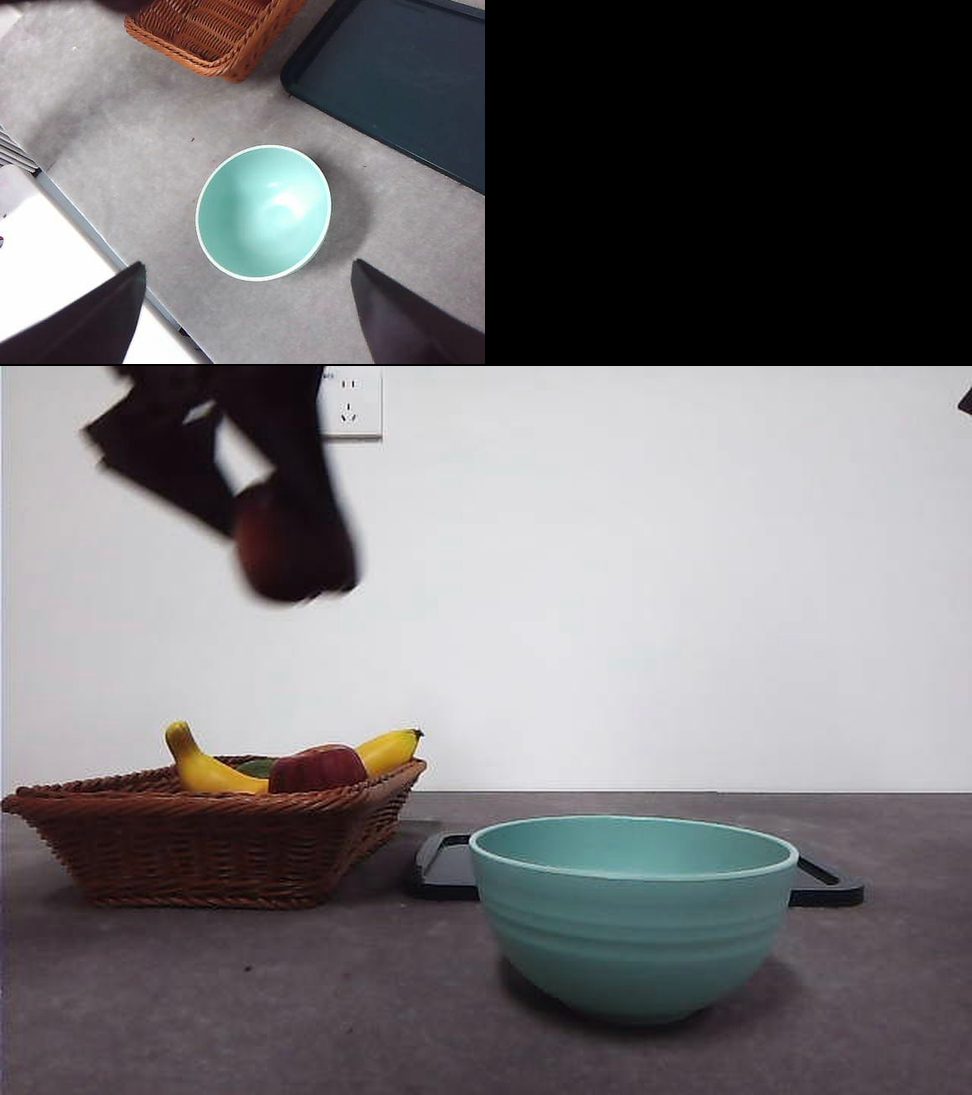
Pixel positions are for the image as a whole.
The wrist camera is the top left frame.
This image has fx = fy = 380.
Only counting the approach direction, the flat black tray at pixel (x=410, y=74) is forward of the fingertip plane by 28cm.
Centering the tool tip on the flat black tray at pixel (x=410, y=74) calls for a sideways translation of 16cm right.
